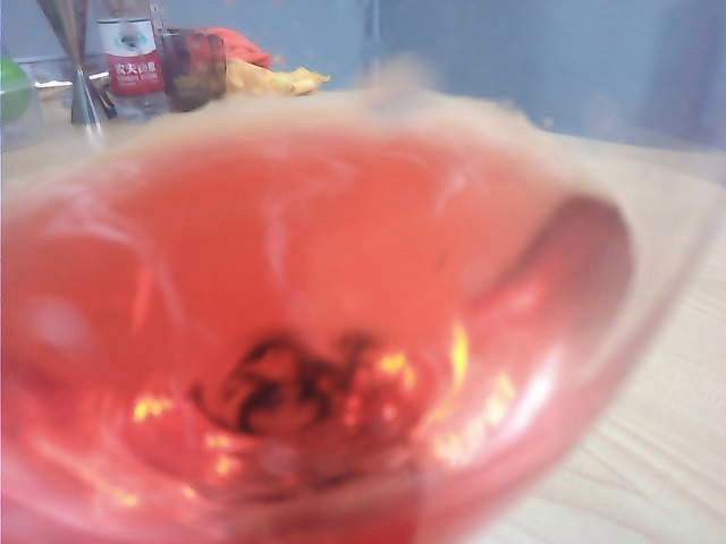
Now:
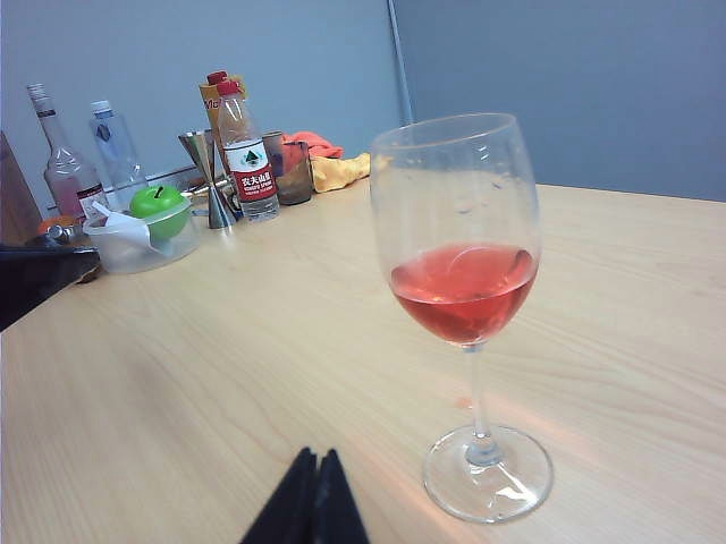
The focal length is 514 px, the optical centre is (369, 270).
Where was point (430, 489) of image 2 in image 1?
out of view
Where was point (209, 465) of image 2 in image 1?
out of view
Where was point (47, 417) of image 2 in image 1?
out of view
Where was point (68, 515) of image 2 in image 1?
out of view
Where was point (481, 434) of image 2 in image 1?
out of view
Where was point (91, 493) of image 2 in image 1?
out of view
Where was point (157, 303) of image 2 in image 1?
out of view
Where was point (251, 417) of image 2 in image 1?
out of view
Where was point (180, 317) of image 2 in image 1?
out of view
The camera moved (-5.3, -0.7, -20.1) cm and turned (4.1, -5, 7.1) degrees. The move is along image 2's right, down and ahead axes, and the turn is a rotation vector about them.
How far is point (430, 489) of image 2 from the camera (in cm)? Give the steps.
Same point in image 1: out of view, so can't triangulate
Estimated depth ≈ 31.9 cm
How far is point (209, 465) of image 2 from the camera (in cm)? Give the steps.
Same point in image 1: out of view, so can't triangulate
Estimated depth ≈ 36.5 cm
